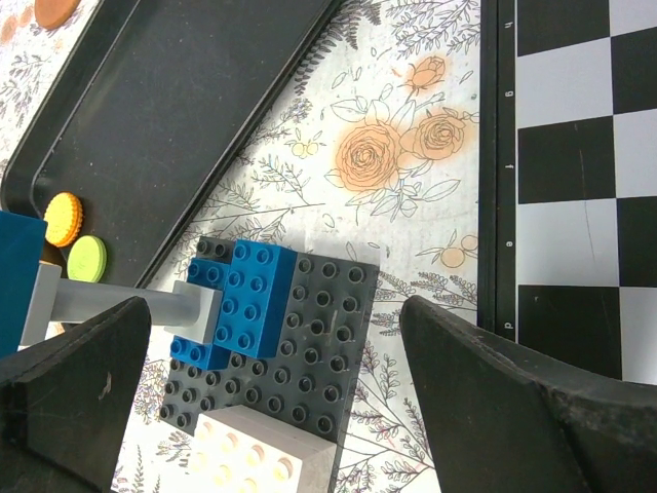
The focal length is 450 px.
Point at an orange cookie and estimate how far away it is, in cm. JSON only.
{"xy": [63, 216], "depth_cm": 39.2}
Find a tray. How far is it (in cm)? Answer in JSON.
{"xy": [178, 71], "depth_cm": 36.2}
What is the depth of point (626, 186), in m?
0.174
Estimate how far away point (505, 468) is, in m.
0.082
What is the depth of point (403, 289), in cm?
23.6
